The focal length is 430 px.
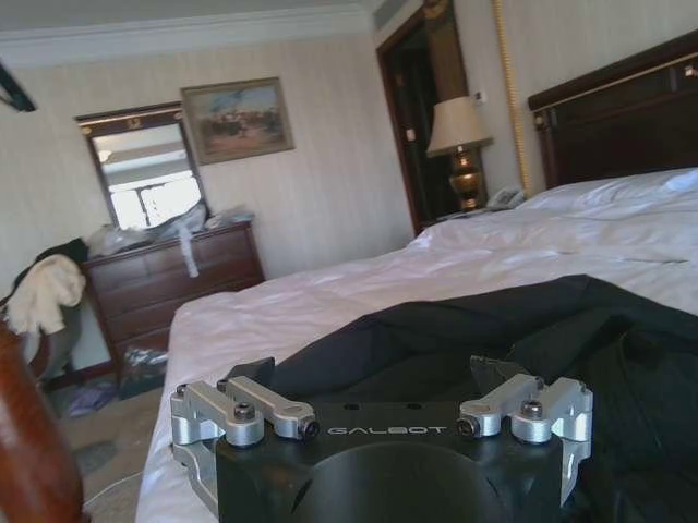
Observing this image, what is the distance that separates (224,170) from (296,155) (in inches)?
25.17

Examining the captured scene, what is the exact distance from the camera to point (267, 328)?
110.8 cm

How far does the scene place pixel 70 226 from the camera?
126.70 inches

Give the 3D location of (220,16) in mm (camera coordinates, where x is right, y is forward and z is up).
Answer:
(-1068, 3487, 2053)

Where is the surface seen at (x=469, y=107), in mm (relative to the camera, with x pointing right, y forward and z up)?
(750, 2718, 1017)

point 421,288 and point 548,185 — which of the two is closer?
point 421,288

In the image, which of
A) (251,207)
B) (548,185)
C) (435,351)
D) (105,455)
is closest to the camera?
(435,351)

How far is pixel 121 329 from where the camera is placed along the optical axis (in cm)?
295.1

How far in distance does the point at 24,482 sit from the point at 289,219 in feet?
10.933

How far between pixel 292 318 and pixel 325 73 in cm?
327.9

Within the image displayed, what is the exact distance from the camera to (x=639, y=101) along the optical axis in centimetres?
189.8

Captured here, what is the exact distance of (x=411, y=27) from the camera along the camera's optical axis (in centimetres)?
334.2

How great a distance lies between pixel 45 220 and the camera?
3.160 meters

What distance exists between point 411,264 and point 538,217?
50.6 cm

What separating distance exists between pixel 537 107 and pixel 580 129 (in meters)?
0.296

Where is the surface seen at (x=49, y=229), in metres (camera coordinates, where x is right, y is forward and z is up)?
(-2.248, 3.172, 0.283)

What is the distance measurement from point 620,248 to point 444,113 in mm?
2001

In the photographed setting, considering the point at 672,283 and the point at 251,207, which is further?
the point at 251,207

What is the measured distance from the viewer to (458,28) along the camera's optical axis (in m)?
2.895

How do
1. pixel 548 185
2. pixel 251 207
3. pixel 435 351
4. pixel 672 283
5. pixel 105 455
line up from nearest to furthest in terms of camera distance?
1. pixel 435 351
2. pixel 672 283
3. pixel 105 455
4. pixel 548 185
5. pixel 251 207

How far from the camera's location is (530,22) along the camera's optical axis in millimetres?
2358

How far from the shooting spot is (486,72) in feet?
9.100

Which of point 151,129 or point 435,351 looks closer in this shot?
point 435,351
